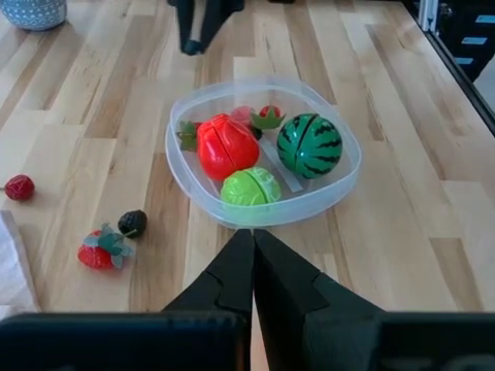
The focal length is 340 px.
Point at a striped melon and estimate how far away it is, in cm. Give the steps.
Pixel: (308, 138)
Endpoints: (286, 122), (332, 168)
Span in pixels = √((332 − 286)² + (168 − 122)²) = 65 px
True span ≈ 6.0 cm
Depth = focal length × true span / span in pixels = 340 × 6.0 / 65 = 31.4 cm
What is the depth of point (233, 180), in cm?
29.0
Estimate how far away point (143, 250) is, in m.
0.295
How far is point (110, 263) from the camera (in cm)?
27.6
